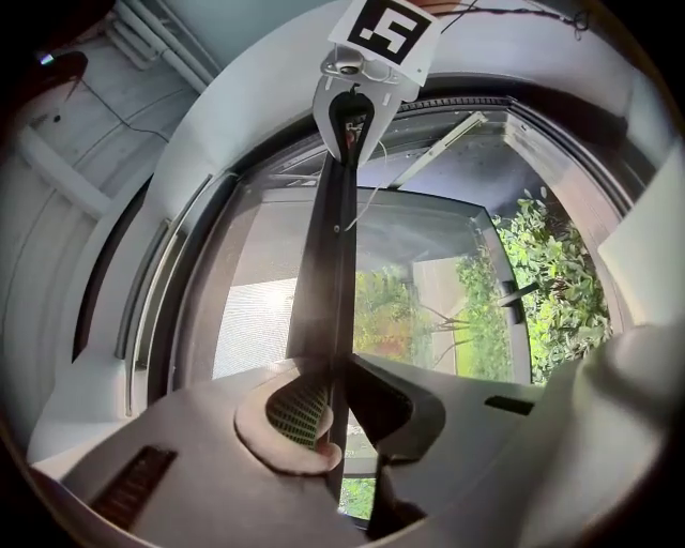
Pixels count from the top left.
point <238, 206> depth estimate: 15.8in
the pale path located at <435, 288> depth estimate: 14.0in
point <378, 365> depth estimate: 3.4in
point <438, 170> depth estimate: 15.6in
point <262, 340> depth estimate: 12.0in
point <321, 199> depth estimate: 6.0in
